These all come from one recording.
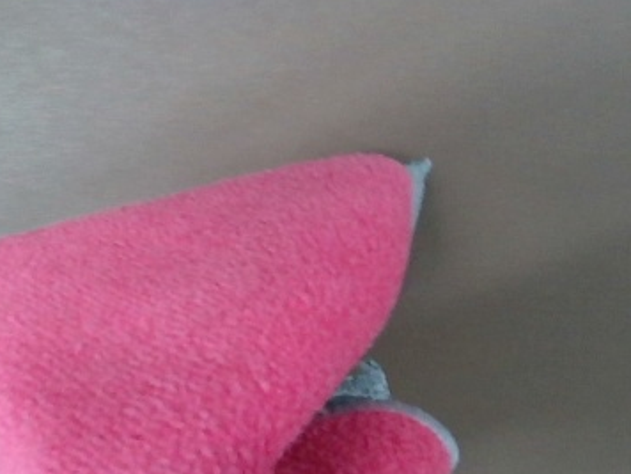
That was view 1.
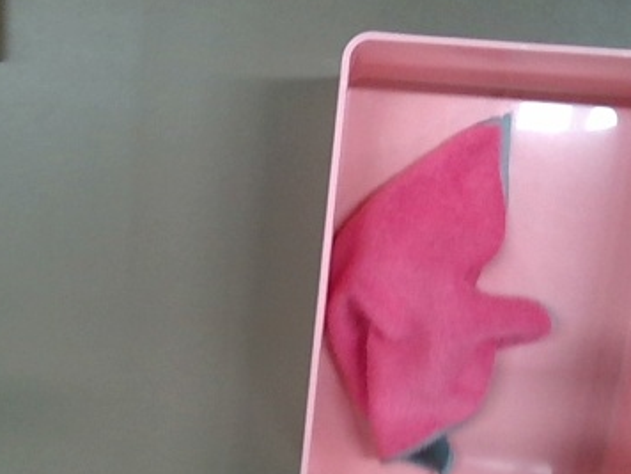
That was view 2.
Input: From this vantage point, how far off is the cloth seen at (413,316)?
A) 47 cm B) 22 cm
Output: A)
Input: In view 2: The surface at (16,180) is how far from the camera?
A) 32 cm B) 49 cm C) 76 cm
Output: B)
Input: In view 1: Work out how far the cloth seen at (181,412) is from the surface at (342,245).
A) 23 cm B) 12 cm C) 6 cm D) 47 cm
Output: C)
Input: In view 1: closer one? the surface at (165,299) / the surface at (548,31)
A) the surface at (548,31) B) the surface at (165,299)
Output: B)
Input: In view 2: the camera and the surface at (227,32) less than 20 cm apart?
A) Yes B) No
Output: B)
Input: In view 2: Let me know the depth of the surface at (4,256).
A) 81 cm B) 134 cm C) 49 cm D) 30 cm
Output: C)
